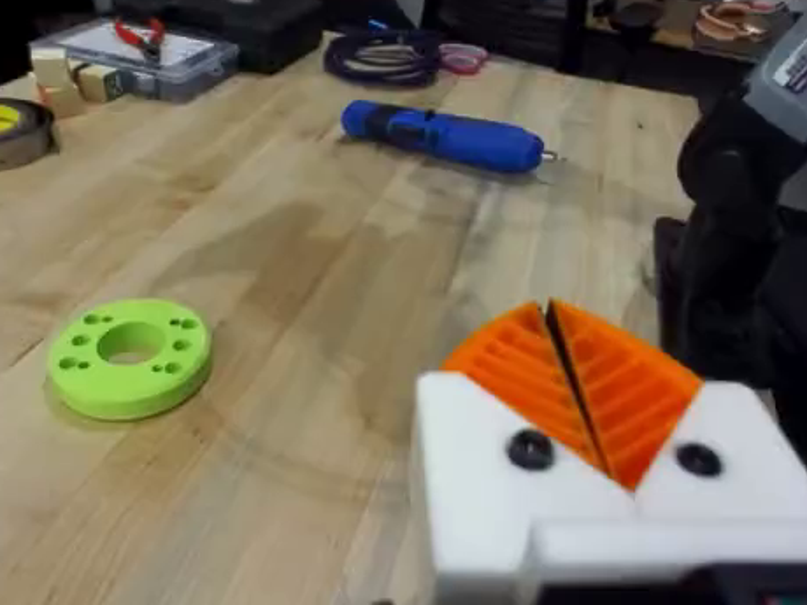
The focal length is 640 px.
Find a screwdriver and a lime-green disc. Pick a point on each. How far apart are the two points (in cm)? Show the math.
Screwdriver: pixel (492, 146), depth: about 60.6 cm
Lime-green disc: pixel (128, 362), depth: about 38.4 cm
Offset across the image: about 31.1 cm
Depth offset = 60.6 - 38.4 = 22.2 cm
Straight-line distance = sqrt(offset across the image^2 + depth offset^2) = sqrt(31.1^2 + 22.2^2) = 38.2 cm
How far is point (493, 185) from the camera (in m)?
0.613
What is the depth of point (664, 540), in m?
0.104
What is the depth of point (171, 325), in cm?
38.7
